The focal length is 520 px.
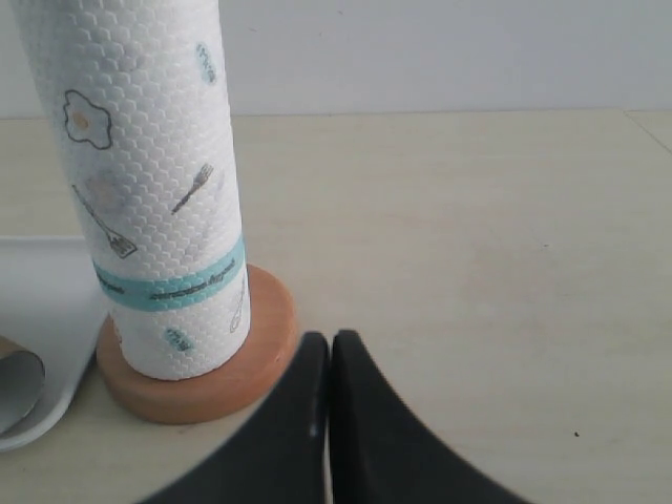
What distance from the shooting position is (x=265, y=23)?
0.599 m

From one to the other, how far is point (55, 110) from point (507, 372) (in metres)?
0.277

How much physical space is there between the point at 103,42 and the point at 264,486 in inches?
6.38

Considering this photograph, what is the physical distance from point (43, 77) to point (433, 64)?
51.2 centimetres

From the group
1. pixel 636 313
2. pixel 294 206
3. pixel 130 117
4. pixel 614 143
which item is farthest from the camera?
pixel 614 143

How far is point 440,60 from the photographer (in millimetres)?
620

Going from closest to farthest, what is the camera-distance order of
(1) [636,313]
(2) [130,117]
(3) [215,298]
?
(2) [130,117]
(3) [215,298]
(1) [636,313]

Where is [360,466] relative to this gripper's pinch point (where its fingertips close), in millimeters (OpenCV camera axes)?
(4, -2, -53)

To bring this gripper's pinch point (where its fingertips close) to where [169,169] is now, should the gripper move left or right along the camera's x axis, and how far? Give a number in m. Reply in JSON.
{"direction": "left", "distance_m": 0.066}

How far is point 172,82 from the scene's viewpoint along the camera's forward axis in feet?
0.627

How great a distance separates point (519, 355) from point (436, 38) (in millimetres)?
409

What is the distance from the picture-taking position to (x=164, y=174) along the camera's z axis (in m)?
0.209

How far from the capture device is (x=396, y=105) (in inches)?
25.70

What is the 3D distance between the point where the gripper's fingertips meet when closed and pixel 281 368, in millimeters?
198

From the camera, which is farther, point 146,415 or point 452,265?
point 452,265

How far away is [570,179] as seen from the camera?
513mm

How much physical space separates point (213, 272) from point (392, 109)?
1.503 ft

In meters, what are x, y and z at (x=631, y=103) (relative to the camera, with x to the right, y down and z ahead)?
(0.369, -0.158, 0.650)

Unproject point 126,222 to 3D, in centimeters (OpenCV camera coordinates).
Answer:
(-8.7, -0.4, 21.8)

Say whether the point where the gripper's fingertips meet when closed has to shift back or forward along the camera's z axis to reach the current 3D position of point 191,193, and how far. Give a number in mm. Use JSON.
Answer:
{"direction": "forward", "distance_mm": 100}

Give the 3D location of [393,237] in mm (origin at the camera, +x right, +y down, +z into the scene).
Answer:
(50, 6, 438)

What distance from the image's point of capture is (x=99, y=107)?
0.188m

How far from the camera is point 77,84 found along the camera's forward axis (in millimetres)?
183

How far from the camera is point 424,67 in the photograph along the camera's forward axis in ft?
2.051

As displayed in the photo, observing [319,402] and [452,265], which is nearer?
[319,402]

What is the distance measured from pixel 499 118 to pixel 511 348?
0.383m

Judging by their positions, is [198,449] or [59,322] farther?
[59,322]
